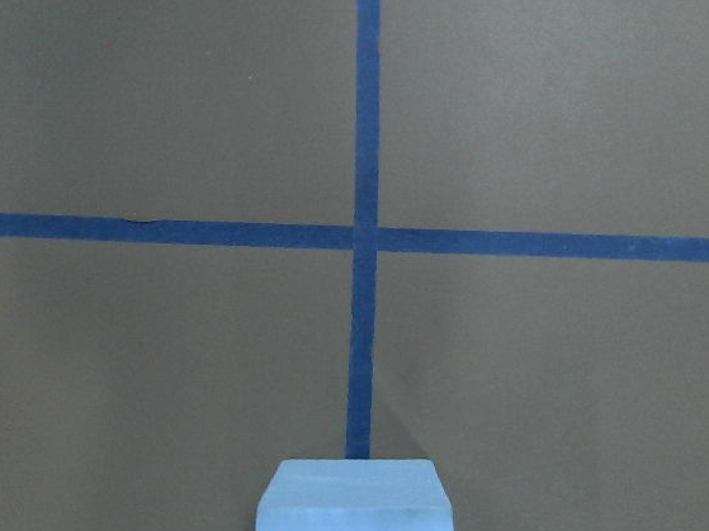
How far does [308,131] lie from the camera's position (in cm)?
24.7

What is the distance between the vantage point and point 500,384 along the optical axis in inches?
9.28

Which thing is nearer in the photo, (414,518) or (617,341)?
(414,518)

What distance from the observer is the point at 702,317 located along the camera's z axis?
23.6cm

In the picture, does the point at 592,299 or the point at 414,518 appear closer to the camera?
the point at 414,518

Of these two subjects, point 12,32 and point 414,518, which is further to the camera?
point 12,32

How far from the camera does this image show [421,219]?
24.2cm

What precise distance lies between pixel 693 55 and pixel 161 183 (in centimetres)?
22.9

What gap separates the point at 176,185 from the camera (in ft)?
0.81

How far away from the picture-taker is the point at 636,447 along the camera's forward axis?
232 mm

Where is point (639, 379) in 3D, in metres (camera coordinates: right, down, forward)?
(0.114, 0.046, 0.235)

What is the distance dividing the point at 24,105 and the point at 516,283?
0.22m

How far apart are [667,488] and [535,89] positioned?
0.17 meters

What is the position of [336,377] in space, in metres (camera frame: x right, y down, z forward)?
(-0.007, 0.045, 0.238)

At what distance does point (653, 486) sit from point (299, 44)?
23.1cm

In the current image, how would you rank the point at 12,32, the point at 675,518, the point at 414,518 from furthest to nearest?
the point at 12,32 → the point at 675,518 → the point at 414,518

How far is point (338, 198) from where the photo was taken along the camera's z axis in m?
0.24

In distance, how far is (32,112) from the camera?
0.25 metres

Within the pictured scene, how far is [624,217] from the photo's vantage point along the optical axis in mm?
241

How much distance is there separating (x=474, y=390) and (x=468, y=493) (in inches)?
1.59

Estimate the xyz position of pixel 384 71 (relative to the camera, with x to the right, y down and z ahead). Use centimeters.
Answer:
(1.3, -8.2, 24.8)

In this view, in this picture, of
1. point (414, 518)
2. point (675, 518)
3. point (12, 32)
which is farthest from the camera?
point (12, 32)
